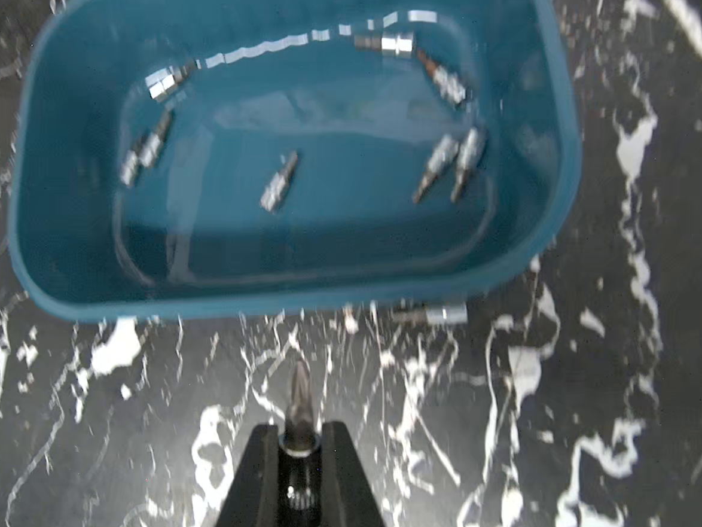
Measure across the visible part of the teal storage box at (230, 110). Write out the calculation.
True size ≈ 24.6 cm
Opposite edges: (20, 127), (570, 83)
Apparent size = √((570 − 20)² + (127 − 83)²) = 552 px
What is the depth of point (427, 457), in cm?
18.5
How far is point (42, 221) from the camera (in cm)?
20.6
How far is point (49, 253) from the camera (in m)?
0.204
